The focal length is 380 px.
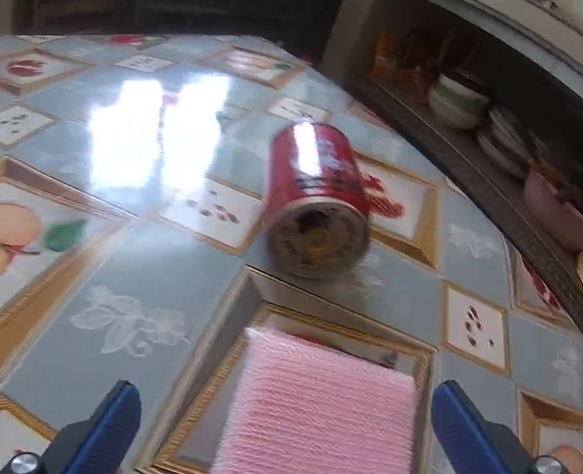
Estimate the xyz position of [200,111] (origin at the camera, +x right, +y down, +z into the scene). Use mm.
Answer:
(-89, -126, 356)

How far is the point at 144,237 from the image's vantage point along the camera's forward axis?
0.718 ft

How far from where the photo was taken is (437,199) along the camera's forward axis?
14.24 inches

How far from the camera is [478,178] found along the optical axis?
787 mm

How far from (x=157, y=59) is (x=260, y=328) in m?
0.40

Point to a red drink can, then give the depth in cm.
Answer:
[320, 200], 19.6 cm

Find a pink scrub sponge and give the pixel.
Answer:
(313,463)

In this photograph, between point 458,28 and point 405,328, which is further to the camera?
point 458,28

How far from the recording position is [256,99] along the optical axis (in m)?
0.41

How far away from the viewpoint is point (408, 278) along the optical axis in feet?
0.88

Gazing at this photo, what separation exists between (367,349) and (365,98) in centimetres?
100.0

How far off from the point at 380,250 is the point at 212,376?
0.528 ft

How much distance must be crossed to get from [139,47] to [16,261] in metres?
0.41

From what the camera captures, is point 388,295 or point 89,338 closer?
point 89,338

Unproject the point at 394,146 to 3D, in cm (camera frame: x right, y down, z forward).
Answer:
(11.8, -10.6, 42.0)

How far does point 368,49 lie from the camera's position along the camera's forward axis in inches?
40.40

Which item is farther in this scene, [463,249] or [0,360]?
[463,249]

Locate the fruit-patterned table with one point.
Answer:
(134, 253)

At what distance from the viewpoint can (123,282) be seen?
191mm

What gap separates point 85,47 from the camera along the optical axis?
0.42 metres
